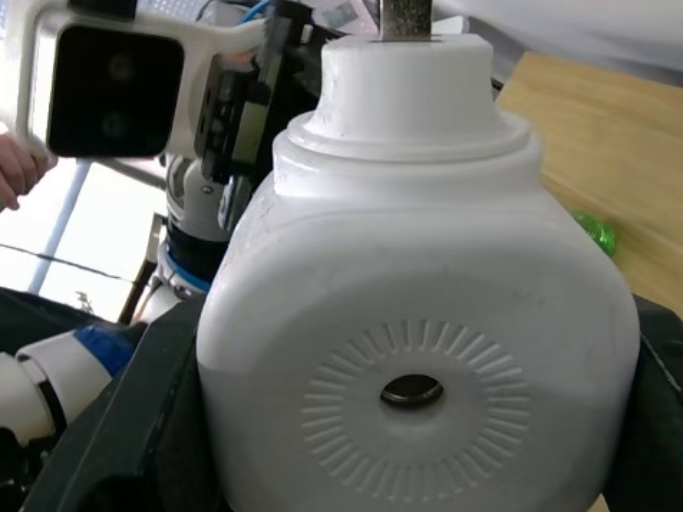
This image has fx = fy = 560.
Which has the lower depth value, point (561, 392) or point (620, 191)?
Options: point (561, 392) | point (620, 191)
point (561, 392)
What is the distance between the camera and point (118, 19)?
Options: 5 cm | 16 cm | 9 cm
16 cm
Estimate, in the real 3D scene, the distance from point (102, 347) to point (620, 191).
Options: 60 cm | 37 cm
37 cm
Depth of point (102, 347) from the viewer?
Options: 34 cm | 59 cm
34 cm
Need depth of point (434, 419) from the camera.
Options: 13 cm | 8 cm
8 cm
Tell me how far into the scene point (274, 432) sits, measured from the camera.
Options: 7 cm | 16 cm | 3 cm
7 cm
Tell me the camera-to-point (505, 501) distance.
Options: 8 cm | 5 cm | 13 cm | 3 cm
8 cm
